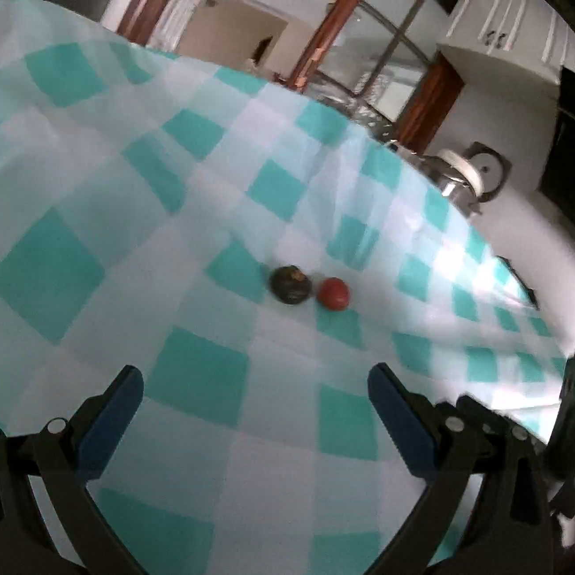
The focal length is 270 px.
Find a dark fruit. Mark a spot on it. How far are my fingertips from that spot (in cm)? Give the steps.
Where the fingertips would meet: pixel (256, 361), depth ≈ 13.1 cm
Dark fruit: pixel (291, 286), depth ≈ 23.1 cm
Forward = object depth − fingertip depth = 23.1 − 13.1 = 10.0 cm
Right of the fingertips ≈ 3.0 cm
Down from the fingertips ≈ -3.9 cm
Distance = √(forward² + right² + down²) = √(10.0² + 3.0² + (-3.9)²) = 11.1 cm
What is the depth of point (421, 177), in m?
0.291
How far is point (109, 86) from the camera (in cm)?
14.3
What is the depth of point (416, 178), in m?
0.289
